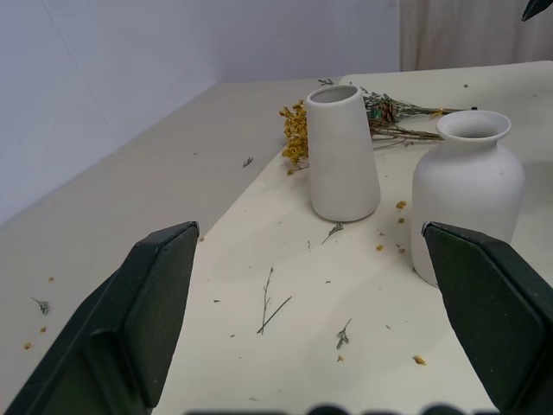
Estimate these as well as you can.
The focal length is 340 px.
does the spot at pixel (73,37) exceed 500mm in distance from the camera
yes
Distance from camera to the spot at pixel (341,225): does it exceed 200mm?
yes
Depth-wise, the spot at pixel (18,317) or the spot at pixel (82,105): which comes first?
the spot at pixel (18,317)
